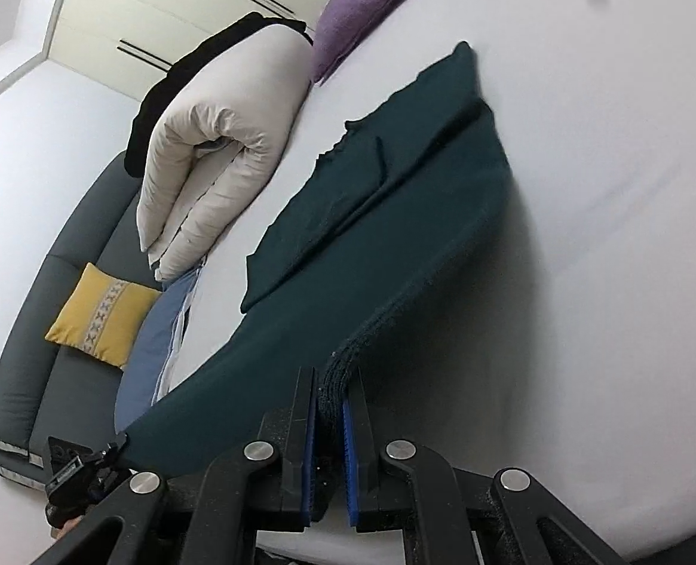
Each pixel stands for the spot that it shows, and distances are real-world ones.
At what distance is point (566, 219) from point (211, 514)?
270mm

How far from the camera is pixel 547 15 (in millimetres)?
300

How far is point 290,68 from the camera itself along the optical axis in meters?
1.128

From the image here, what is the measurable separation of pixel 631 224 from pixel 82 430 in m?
1.935

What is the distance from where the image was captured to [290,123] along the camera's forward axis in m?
1.069

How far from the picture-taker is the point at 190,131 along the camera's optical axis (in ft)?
3.179

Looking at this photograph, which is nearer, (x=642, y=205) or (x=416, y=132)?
(x=642, y=205)

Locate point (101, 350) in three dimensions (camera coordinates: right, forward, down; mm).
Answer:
(-1140, 1405, 308)

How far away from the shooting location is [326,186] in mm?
594

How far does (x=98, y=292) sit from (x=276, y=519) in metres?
1.907

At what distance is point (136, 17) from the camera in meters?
1.909

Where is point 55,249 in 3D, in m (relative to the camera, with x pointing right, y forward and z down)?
(-1.631, 1.571, -0.197)

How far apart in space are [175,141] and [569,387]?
3.896 ft

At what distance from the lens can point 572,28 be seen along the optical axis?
10.41 inches

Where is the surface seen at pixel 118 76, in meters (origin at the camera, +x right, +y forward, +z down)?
(-1.954, 2.334, -1.797)

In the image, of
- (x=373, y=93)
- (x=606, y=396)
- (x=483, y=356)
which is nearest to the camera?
(x=606, y=396)

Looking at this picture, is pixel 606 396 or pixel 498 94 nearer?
pixel 606 396

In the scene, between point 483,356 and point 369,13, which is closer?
point 483,356

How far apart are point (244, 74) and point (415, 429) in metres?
1.091

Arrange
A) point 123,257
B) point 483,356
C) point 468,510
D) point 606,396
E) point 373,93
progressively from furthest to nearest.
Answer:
point 123,257, point 373,93, point 483,356, point 606,396, point 468,510

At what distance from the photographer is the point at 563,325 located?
0.680ft

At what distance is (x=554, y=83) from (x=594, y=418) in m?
0.296

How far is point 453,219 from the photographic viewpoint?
319 mm
